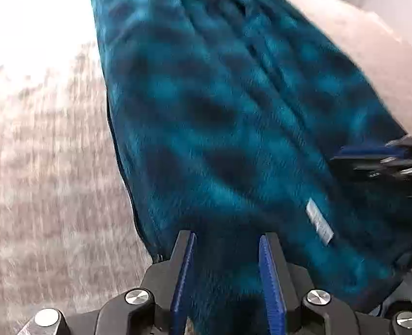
> Range to point column 44, row 117? Measure in mm.
Roughly 235 mm.
> For my depth test, please say which of point column 32, row 125 and point column 257, row 40 is the farther object.
Point column 257, row 40.
> As seen in the photo, which lies farther from the camera: point column 67, row 308 or point column 47, row 6?
Point column 47, row 6.
> how far between point column 303, row 75 and point column 67, row 308
Measure in mm.
Roughly 299 mm.
